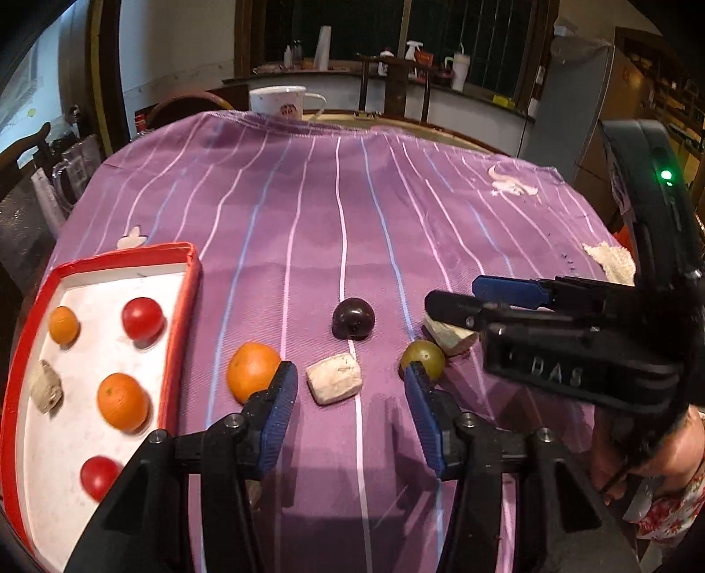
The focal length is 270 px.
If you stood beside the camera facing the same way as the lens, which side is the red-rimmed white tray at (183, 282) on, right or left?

left

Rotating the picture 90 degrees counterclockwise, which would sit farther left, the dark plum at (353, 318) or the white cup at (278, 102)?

the white cup

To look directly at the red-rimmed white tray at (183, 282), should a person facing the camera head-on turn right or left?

right

